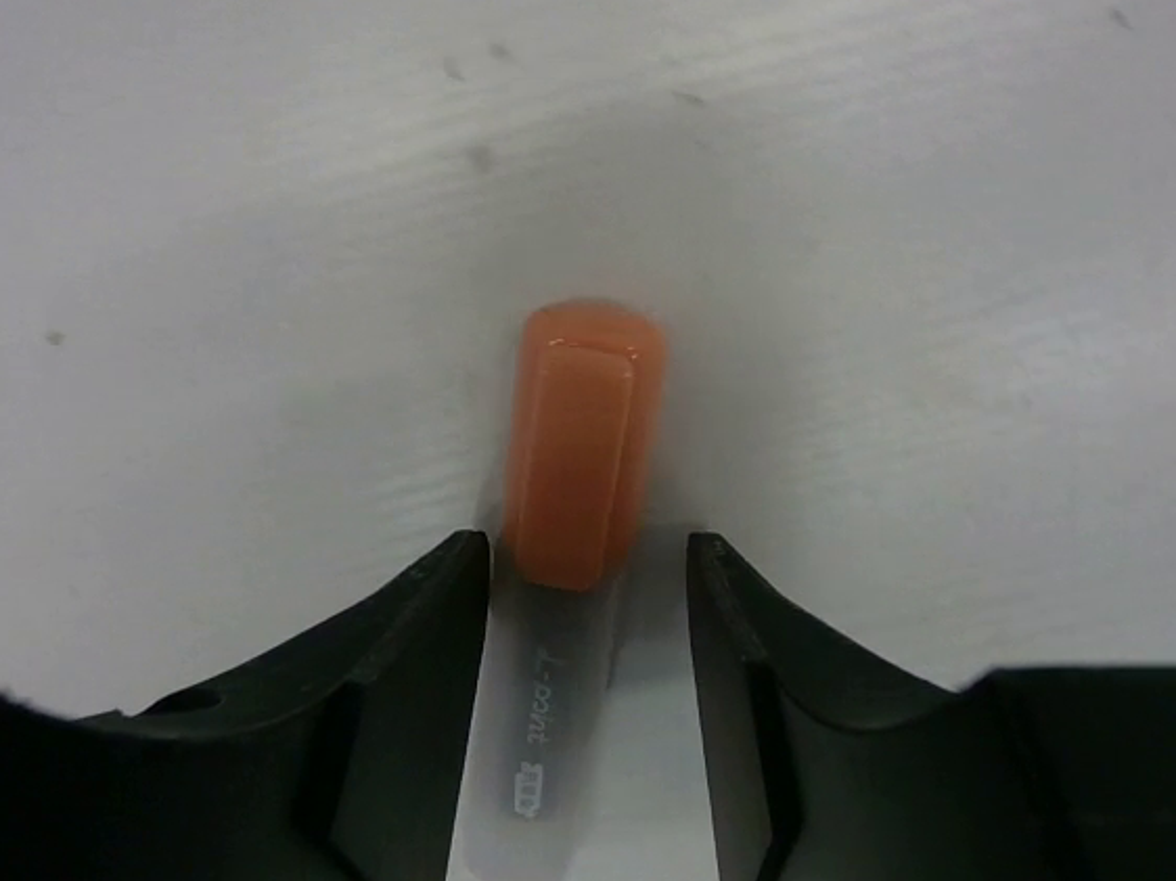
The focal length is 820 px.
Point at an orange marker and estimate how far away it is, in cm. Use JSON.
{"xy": [591, 356], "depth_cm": 12.7}
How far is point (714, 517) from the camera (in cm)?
15.1
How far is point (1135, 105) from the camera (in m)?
0.124
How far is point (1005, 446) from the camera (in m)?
0.142
